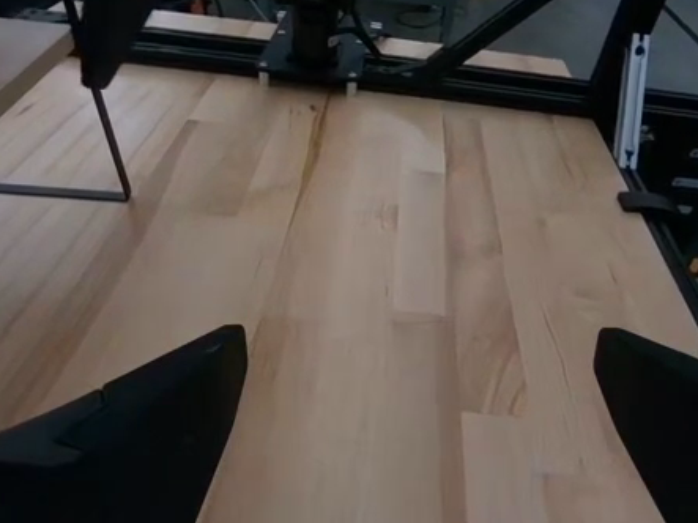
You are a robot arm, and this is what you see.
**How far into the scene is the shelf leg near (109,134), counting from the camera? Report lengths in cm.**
41.1

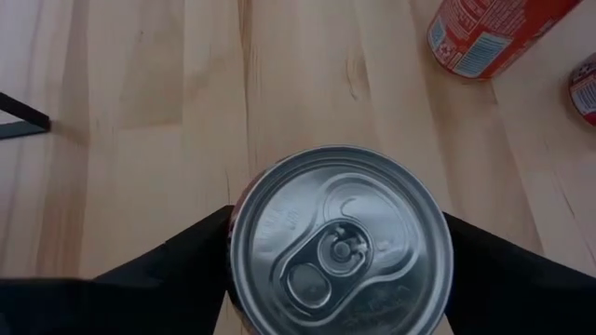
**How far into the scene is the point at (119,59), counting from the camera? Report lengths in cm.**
23.3

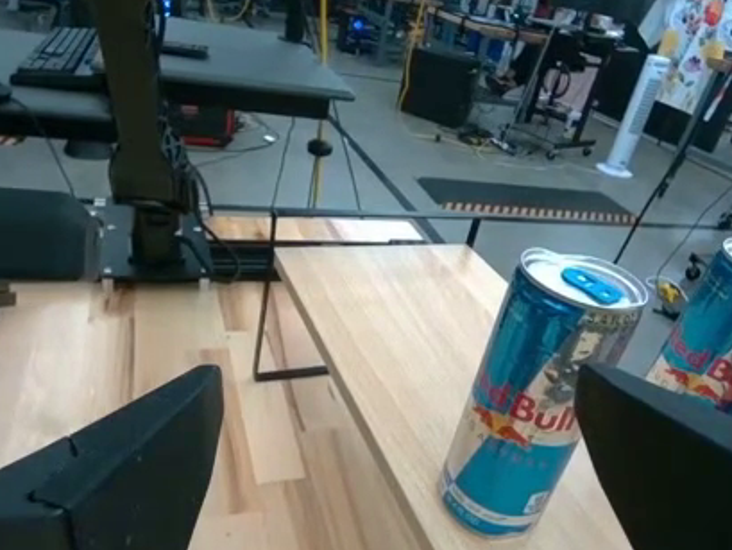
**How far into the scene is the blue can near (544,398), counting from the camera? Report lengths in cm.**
23.9

